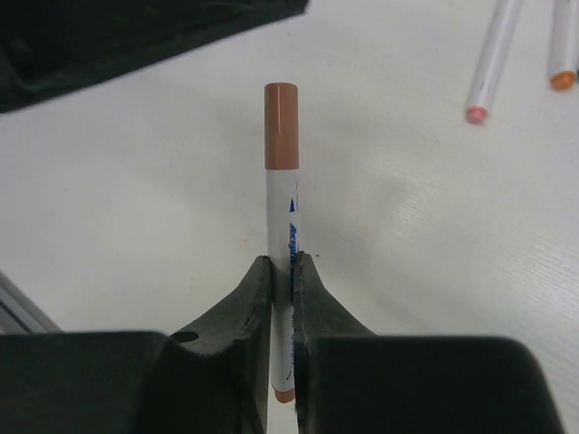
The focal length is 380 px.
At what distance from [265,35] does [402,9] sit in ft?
0.351

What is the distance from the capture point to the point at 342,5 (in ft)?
0.934

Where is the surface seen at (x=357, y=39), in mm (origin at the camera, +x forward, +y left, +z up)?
(277, -50, 131)

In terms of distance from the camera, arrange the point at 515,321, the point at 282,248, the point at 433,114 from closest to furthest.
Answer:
the point at 282,248, the point at 515,321, the point at 433,114

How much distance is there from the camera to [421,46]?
0.850ft

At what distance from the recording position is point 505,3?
0.238 metres

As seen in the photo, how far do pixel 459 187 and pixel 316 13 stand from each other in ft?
0.564

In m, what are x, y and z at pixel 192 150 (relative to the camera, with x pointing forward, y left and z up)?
(0.317, 0.080, 0.055)

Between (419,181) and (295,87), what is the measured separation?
0.142 m

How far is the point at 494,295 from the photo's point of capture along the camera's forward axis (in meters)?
0.225

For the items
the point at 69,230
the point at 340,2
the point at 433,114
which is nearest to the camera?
the point at 433,114

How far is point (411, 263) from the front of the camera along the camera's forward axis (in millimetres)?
244

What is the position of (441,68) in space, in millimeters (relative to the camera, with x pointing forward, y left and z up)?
(253, -102, 100)

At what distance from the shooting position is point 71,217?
0.356 metres

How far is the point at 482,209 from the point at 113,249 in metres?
0.292

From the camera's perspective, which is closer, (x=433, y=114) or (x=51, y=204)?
(x=433, y=114)

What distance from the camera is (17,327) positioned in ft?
1.191

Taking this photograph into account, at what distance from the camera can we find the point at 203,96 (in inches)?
12.58

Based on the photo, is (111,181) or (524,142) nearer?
(524,142)

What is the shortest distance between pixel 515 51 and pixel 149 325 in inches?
13.02

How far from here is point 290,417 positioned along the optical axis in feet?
0.210

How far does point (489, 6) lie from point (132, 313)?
350 millimetres

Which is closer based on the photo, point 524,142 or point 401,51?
point 524,142
